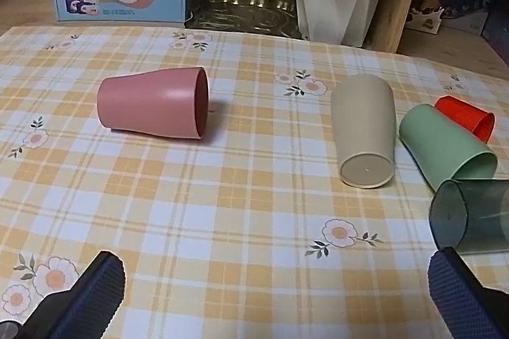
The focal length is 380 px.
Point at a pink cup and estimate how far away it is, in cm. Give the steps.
Pixel: (155, 103)
Edge pixels: (150, 136), (155, 70)
Span in the image = sqrt((155 - 150)^2 + (136 - 70)^2) = 66 px
Physical span ≈ 6.4 cm
Depth = focal length * physical span / span in the image = 380 * 6.4 / 66 = 36.8 cm
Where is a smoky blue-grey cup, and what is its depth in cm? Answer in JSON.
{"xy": [484, 215], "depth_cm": 27.5}
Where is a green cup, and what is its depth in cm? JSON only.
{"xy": [444, 144], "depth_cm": 34.1}
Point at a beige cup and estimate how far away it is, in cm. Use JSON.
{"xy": [363, 129], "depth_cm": 34.6}
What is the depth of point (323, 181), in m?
0.364
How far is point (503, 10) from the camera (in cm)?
74.8
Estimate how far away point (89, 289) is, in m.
0.086
